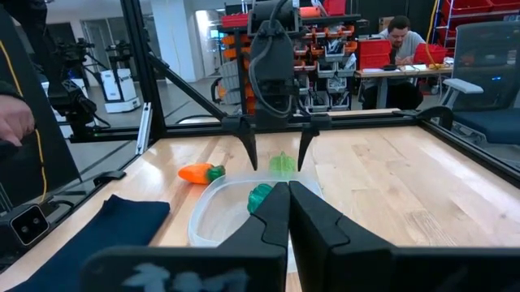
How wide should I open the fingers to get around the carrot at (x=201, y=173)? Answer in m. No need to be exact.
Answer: ~0.04 meters
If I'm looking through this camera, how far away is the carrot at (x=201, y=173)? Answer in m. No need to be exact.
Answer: ~0.50 meters
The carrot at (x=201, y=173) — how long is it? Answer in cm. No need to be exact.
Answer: ~9 centimeters
